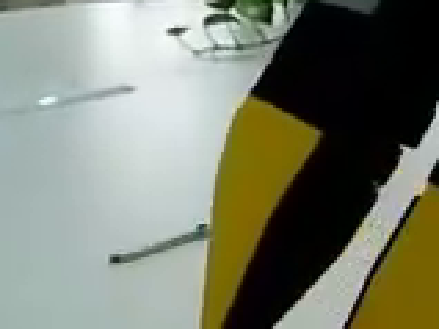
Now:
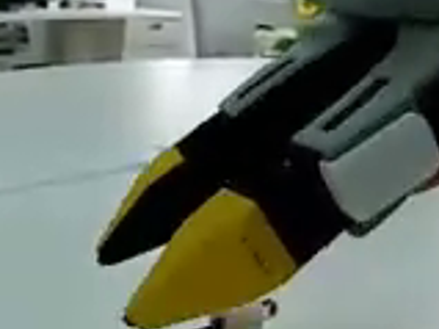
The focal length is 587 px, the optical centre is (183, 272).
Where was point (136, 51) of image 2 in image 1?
[78, 0]
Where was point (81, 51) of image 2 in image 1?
[22, 3]
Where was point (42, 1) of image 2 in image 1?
out of view
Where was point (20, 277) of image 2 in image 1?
out of view
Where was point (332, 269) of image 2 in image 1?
hidden
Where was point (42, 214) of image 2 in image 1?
out of view
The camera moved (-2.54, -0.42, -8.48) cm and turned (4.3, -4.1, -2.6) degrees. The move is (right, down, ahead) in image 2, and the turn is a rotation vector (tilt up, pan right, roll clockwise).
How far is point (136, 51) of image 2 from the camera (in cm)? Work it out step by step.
In image 1: (78, 0)
Lens distortion: too large to triangulate
Estimated depth ≈ 337.9 cm
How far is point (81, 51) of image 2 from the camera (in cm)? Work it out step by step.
In image 1: (22, 3)
Lens distortion: too large to triangulate
Estimated depth ≈ 364.0 cm
